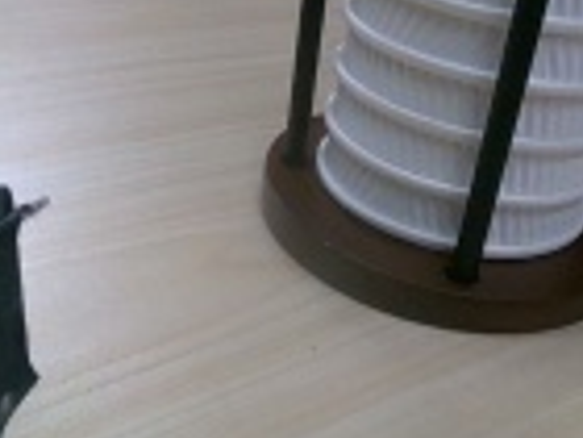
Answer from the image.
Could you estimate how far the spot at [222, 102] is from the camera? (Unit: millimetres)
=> Roughly 321 mm.
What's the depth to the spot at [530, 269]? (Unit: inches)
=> Its depth is about 9.1 in.
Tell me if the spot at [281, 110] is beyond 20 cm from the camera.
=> yes
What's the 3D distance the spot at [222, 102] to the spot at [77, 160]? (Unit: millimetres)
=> It comes to 69 mm.
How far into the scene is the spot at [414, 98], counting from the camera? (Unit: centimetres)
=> It's about 21.6 cm away.
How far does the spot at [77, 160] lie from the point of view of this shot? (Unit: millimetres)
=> Around 270 mm.
